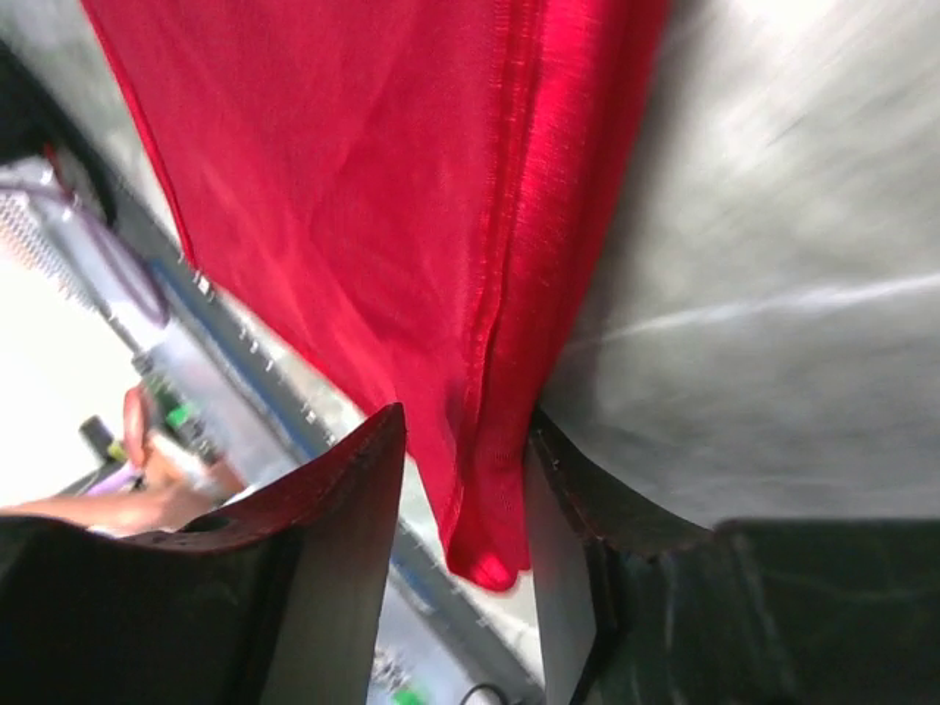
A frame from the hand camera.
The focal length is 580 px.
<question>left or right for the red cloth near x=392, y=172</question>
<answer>left</answer>
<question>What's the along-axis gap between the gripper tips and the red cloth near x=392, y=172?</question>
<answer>0.03 metres</answer>
